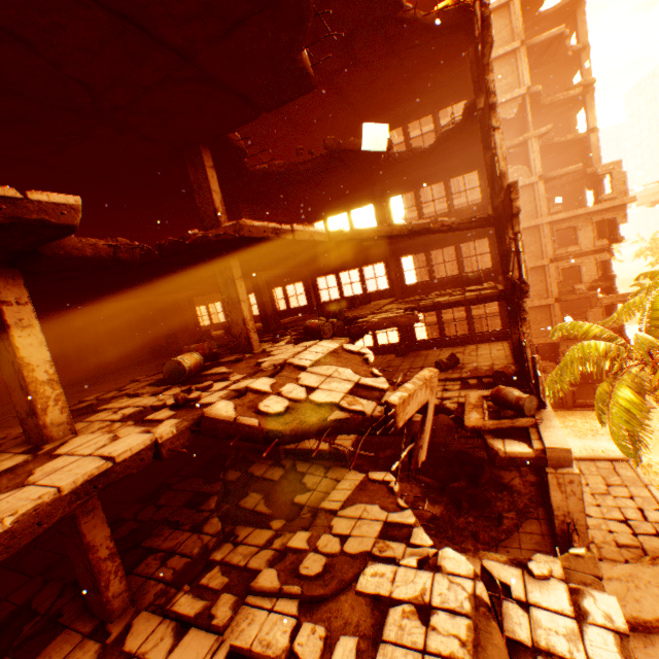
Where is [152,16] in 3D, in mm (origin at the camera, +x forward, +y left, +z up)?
(4734, 2537, 4490)

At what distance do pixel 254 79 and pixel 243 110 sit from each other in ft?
3.77

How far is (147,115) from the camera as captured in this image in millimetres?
7023

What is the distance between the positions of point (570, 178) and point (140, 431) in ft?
121

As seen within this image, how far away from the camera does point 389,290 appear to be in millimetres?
17500

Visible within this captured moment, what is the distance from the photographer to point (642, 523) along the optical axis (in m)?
15.1

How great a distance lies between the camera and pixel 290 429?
464 centimetres

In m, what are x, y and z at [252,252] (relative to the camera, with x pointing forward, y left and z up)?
(8.90, 2.07, 2.07)

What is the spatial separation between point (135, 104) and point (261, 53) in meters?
2.75

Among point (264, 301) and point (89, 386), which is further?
point (264, 301)

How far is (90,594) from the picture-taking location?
17.7 ft

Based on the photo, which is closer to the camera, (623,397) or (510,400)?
(510,400)

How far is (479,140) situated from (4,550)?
15.6 m

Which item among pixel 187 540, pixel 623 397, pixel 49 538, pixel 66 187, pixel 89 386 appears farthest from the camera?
pixel 623 397

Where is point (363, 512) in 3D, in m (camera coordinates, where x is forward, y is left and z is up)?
(6.93, -0.73, -3.85)

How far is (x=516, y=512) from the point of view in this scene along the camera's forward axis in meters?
9.19

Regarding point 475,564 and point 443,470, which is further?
point 443,470

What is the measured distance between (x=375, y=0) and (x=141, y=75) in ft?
21.4

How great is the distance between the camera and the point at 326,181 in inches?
551

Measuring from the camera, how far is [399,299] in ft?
56.4

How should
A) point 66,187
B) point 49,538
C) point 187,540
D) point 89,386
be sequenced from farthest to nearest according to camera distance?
point 89,386, point 66,187, point 49,538, point 187,540

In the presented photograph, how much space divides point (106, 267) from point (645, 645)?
17.3 metres

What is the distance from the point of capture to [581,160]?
97.6 feet
